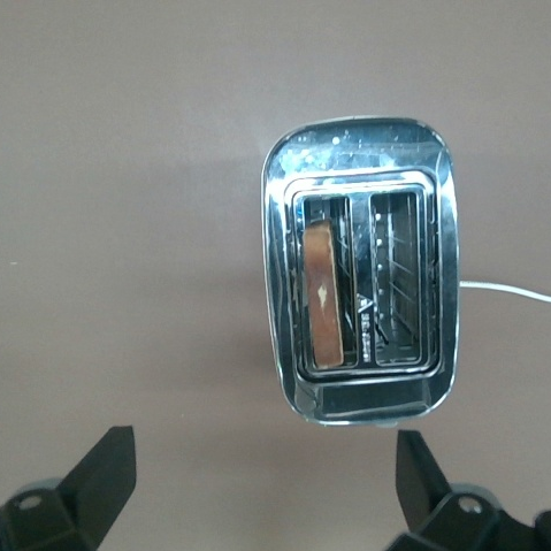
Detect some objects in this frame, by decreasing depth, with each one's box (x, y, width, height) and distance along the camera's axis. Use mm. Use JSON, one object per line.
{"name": "silver metal toaster", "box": [262, 117, 197, 307], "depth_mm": 352}
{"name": "brown bread slice", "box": [304, 220, 40, 149], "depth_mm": 318}

